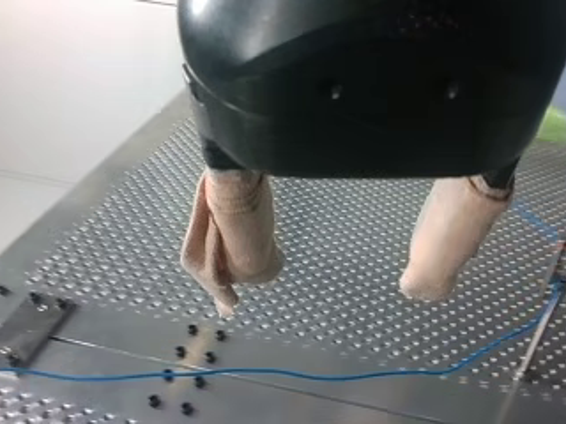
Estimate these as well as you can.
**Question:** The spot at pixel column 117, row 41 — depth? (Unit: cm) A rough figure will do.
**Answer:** approx. 166 cm

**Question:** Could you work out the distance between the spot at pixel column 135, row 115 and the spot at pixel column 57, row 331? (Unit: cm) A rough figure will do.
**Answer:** approx. 134 cm

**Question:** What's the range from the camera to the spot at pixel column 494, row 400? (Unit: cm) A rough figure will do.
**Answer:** approx. 50 cm

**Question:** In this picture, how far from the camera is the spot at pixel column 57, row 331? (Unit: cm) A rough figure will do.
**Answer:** approx. 55 cm

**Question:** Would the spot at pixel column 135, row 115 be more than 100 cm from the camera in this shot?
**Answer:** yes

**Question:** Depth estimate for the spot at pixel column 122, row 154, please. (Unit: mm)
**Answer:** approx. 860 mm

